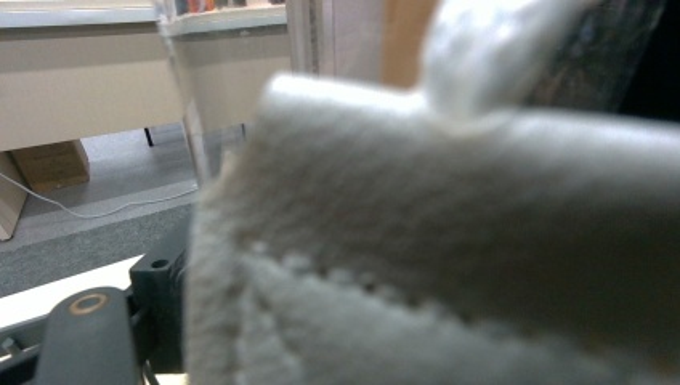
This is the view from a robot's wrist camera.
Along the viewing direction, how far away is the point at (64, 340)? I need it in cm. 6.0 centimetres
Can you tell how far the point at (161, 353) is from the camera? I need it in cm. 7.7 centimetres
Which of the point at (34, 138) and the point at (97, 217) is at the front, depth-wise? The point at (34, 138)
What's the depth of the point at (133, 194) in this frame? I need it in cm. 150.4 centimetres
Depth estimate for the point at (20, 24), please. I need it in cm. 100.1 centimetres
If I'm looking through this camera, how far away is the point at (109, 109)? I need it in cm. 122.7 centimetres
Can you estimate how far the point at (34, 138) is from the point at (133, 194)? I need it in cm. 41.0 centimetres
